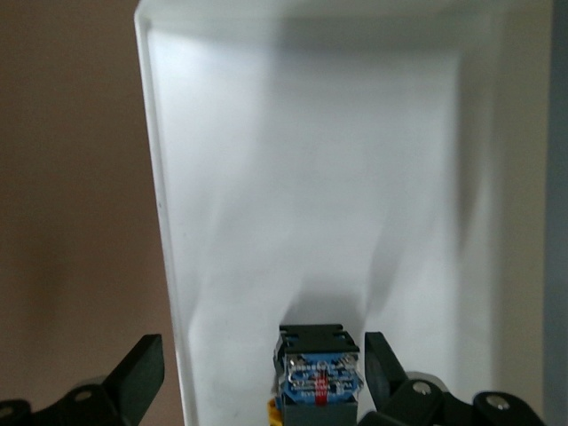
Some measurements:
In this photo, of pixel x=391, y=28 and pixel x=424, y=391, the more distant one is pixel x=391, y=28.
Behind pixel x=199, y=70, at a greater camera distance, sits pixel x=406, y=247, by 0.9in.
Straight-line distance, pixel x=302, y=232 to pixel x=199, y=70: 3.4in.
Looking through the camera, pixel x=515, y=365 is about 7.5in away.
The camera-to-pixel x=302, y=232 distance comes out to 6.5in.
